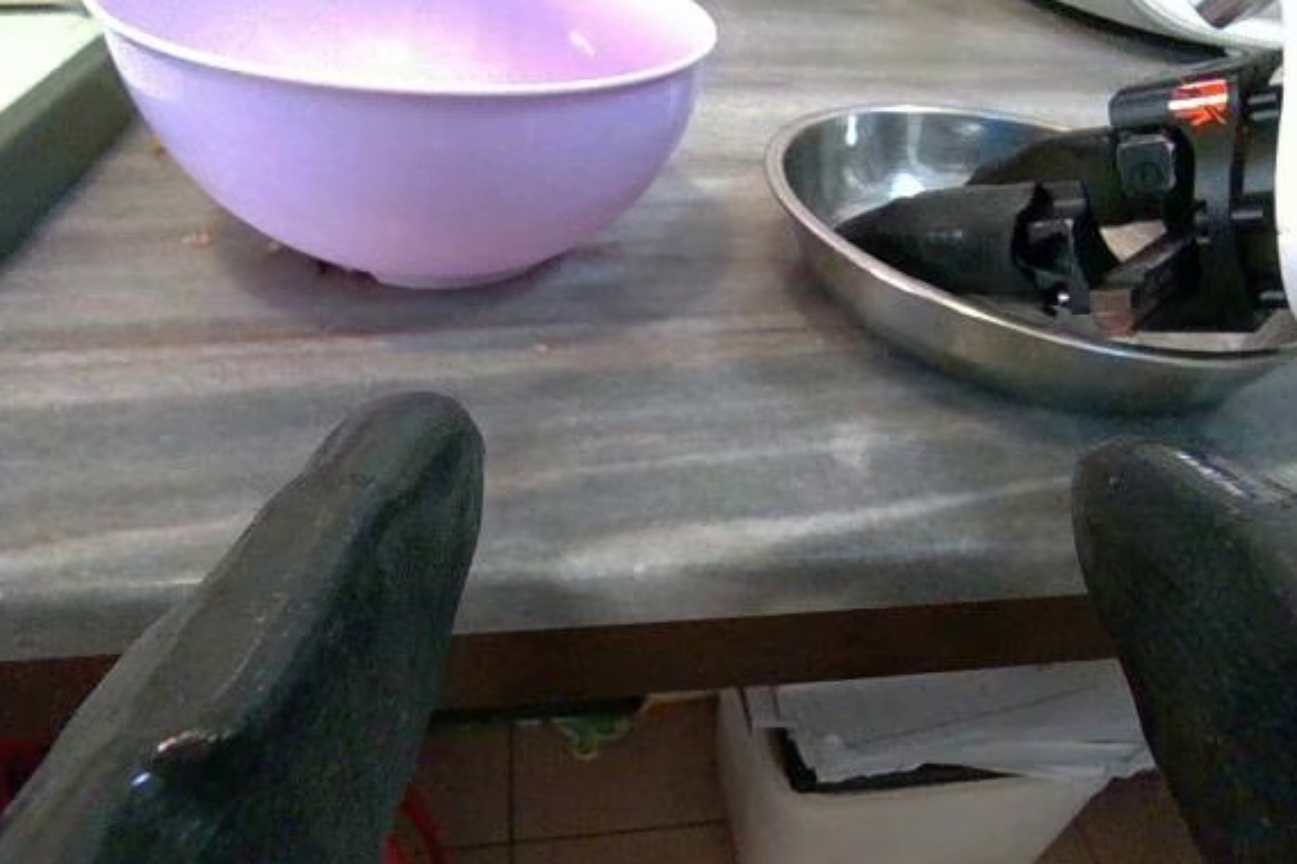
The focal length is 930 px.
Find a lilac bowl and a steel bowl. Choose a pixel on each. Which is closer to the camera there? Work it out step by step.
Lilac bowl: pixel (400, 106), depth ≈ 17.5 cm
Steel bowl: pixel (981, 320), depth ≈ 20.9 cm
Compare the depths: 17.5 < 20.9
Closer to the camera: lilac bowl
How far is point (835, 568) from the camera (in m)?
0.180
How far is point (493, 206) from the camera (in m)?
0.201
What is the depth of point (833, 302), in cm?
25.5
